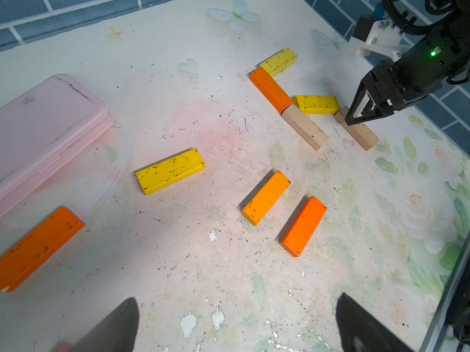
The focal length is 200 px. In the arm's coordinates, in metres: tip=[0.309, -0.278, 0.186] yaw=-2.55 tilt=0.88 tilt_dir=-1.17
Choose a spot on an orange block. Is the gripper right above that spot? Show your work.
Orange block: at (33, 248)
Spot straight below the gripper: (206, 283)
Gap right in the picture: about -0.188 m
Gap up in the picture: about 0.035 m
Picture right, in the arm's axes = (cos(yaw), sin(yaw)) = (cos(-2.55), sin(-2.55)) = (-0.830, -0.558)
Picture up, in the arm's axes = (-sin(yaw), cos(yaw)) = (0.558, -0.830)
Move = gap right * picture right + gap up * picture up = -0.188 * (-0.830, -0.558) + 0.035 * (0.558, -0.830) = (0.176, 0.076) m
Goal = tip + move = (0.309, -0.278) + (0.176, 0.076) = (0.485, -0.202) m
Distance to move = sqrt(0.176^2 + 0.076^2) = 0.192 m
Lined up (within 0.02 m)? 0.192 >= 0.02, so no
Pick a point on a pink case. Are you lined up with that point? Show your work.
Pink case: at (27, 139)
Spot straight below the gripper: (206, 283)
Gap right in the picture: about -0.218 m
Gap up in the picture: about 0.147 m
Picture right, in the arm's axes = (cos(yaw), sin(yaw)) = (cos(-2.55), sin(-2.55)) = (-0.830, -0.558)
Picture up, in the arm's axes = (-sin(yaw), cos(yaw)) = (0.558, -0.830)
Move = gap right * picture right + gap up * picture up = -0.218 * (-0.830, -0.558) + 0.147 * (0.558, -0.830) = (0.263, 0.000) m
Goal = tip + move = (0.309, -0.278) + (0.263, 0.000) = (0.572, -0.278) m
Distance to move = sqrt(0.263^2 + 0.000^2) = 0.263 m
Lined up (within 0.02 m)? 0.263 >= 0.02, so no
